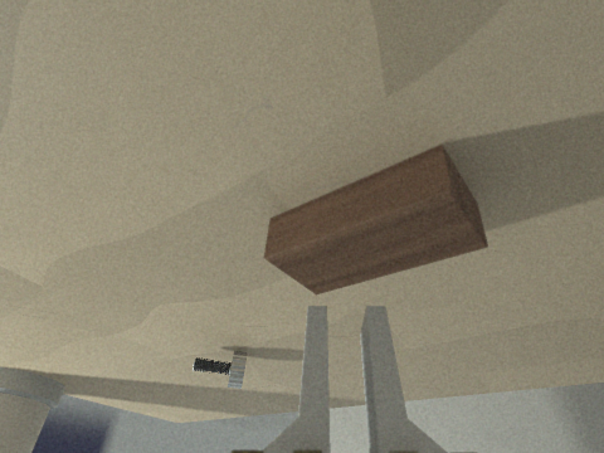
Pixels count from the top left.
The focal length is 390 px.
Tell me the distance from the camera to the block located at (378, 225). In cm, please. Answer in a sentence. From the lens, the block located at (378, 225) is about 12.0 centimetres away.
I'd like the distance from the camera to the bolt located at (224, 368). In cm, please. Answer in a sentence. Seen from the camera, the bolt located at (224, 368) lies at a depth of 27.1 centimetres.
Is it pixel (179, 222) or pixel (551, 97) that's farther from the camera? Answer in a sentence. Of pixel (179, 222) and pixel (551, 97), the camera is farther from pixel (179, 222).
How far is pixel (198, 178) from where the picture was taken (cm)? Answer in a sentence. In camera coordinates, pixel (198, 178) has a depth of 13.7 centimetres.
pixel (234, 268) further than 9 centimetres from cam Yep
I'd like the distance from the camera to pixel (341, 215). In cm, please. Answer in a sentence. The depth of pixel (341, 215) is 12.7 centimetres.
